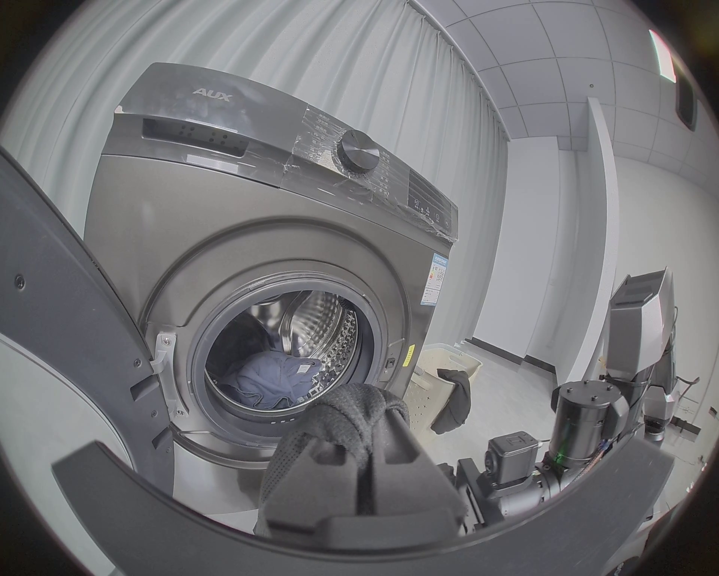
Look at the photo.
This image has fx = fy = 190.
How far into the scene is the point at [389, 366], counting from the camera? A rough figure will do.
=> That's 40 centimetres.
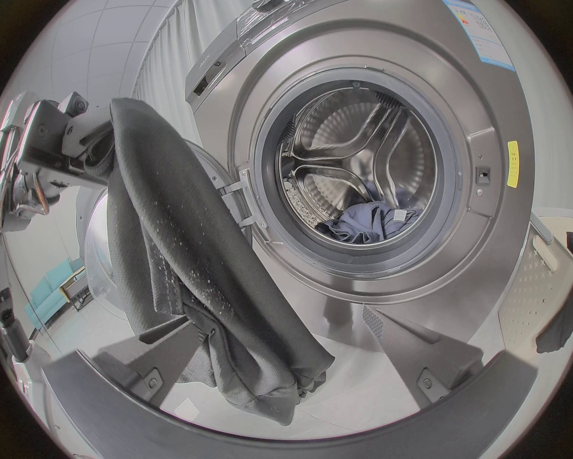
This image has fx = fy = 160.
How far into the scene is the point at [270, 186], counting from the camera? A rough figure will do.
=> That's 30 centimetres.
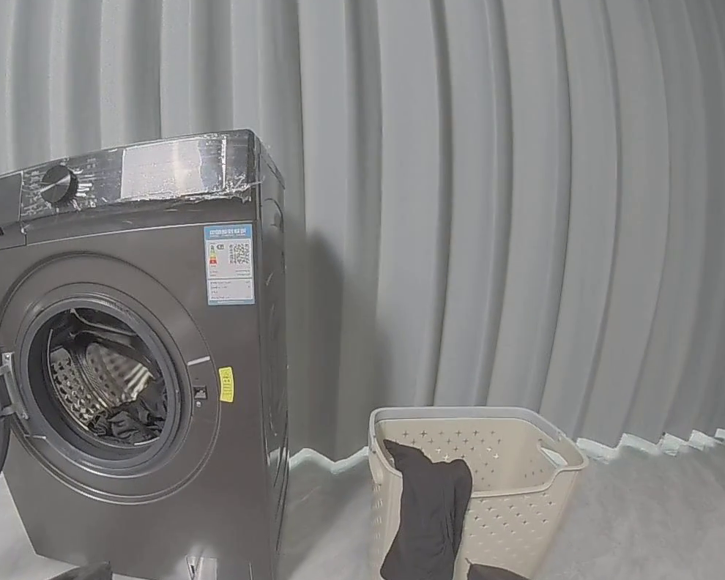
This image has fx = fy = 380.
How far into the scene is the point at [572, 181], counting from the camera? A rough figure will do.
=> That's 117 centimetres.
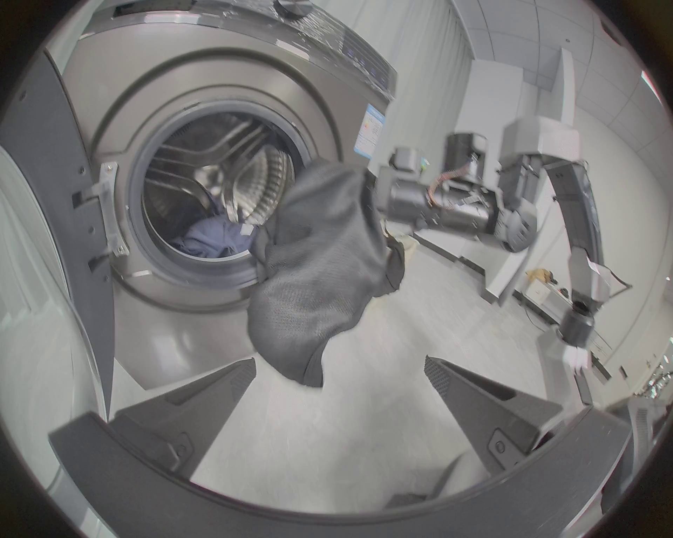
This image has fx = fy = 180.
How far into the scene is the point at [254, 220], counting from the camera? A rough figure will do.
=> That's 59 centimetres.
